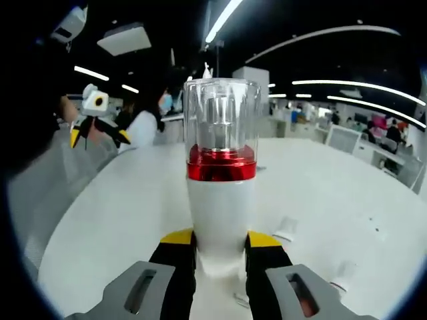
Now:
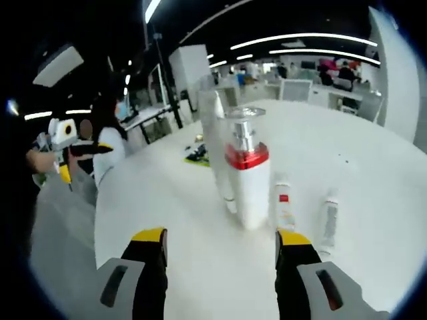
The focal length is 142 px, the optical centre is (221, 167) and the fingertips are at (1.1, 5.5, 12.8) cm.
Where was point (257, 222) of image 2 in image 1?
[221, 271]
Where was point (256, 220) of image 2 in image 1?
[219, 268]
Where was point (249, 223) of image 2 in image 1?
[207, 268]
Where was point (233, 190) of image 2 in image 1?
[192, 214]
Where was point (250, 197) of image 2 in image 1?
[210, 231]
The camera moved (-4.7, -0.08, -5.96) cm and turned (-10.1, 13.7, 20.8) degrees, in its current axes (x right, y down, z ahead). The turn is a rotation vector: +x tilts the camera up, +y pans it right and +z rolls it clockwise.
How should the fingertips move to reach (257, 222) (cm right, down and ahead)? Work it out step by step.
In image 1: (221, 271)
Lens distortion: noticeable, but triangulation still works here
With the camera's turn undone = (221, 271) rotated by (10.1, -13.7, -20.8) degrees = (218, 237)
Shift in x = 218 - 257 = -39 px
Pixels from centre = 218 - 221 = -3 px
Depth = (focal length · move right - pixels from centre · move ahead) / shift = (142 · (-4.7) - (-3) · (-5.96)) / (-39) = (-667.4 - 17.88) / (-39) = -685.28 / (-39) = 17.6 cm
Right of the camera ≈ 4.7 cm
Down from the camera ≈ 7.4 cm
Offset = (right, down, depth) - fingertips = (4.7, 7.4, 17.6) - (1.1, 5.5, 12.8) = (3.6, 1.9, 4.8) cm
Between the fingers? no
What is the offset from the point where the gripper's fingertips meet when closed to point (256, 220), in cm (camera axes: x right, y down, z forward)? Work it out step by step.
In image 1: (219, 268)
Lens distortion: noticeable, but triangulation still works here
With the camera's turn undone = (219, 268) rotated by (10.1, -13.7, -20.8) degrees = (216, 235)
Shift in x = 216 - 256 = -40 px
Pixels from centre = 216 - 221 = -5 px
Depth = (focal length · move right - pixels from centre · move ahead) / shift = (142 · (-4.7) - (-5) · (-5.96)) / (-40) = (-667.4 - 29.8) / (-40) = -697.2 / (-40) = 17.4 cm
Right of the camera ≈ 4.6 cm
Down from the camera ≈ 7.0 cm
Offset = (right, down, depth) - fingertips = (4.6, 7.0, 17.4) - (1.1, 5.5, 12.8) = (3.5, 1.5, 4.6) cm
Between the fingers? no
